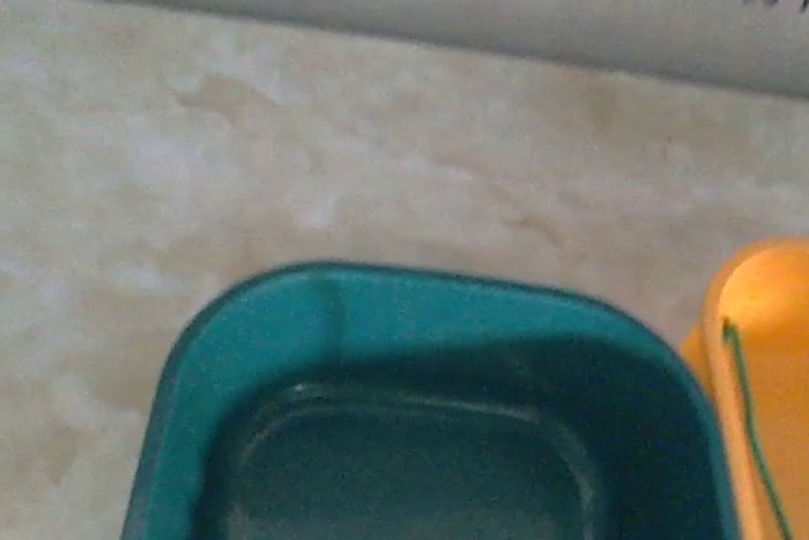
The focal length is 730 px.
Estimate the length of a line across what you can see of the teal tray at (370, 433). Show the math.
Real span ≈ 16.3 cm
Edge pixels: (124, 533), (736, 522)
Span in the image = √((736 - 124)² + (533 - 522)²) = 612 px
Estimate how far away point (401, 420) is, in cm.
26.8
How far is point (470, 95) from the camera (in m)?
0.364
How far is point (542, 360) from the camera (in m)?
0.252
